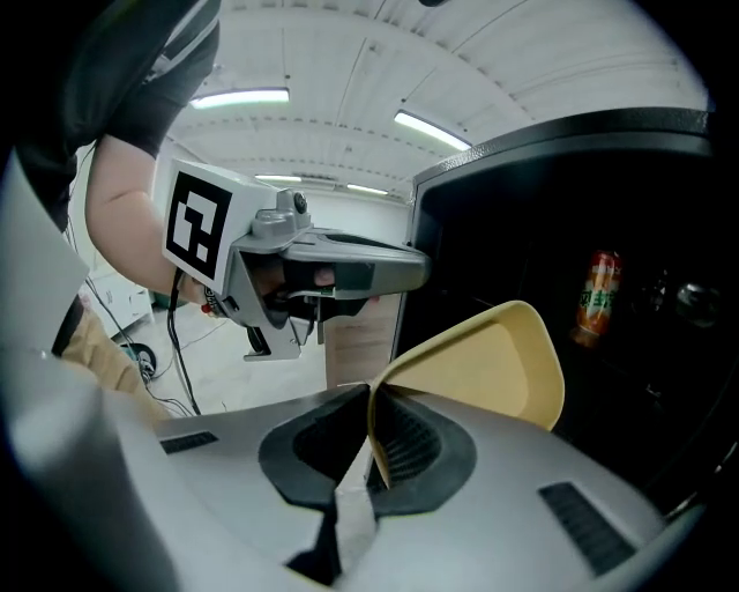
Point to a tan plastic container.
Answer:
[485,364]

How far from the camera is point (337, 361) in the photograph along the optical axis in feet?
2.940

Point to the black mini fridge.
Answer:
(601, 254)

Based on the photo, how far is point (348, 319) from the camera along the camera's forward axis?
861mm

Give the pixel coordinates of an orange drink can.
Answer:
(597, 297)
